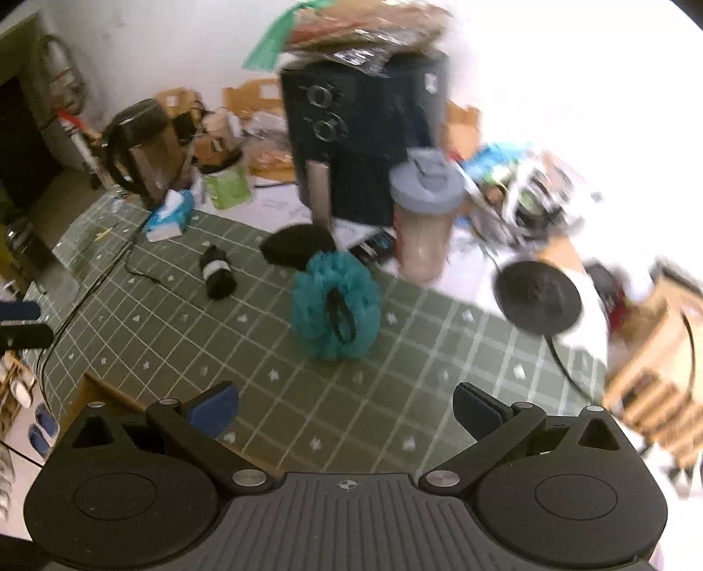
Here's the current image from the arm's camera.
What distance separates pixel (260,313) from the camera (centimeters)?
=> Pixel (260,313) sits about 45.9 cm away.
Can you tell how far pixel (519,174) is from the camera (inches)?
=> Close to 14.1 in.
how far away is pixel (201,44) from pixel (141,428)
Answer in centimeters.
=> The distance is about 122.4 cm.
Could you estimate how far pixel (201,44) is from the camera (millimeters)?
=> The depth is 768 mm.
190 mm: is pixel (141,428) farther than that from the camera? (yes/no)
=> No
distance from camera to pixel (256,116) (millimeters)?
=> I'd estimate 655 mm.
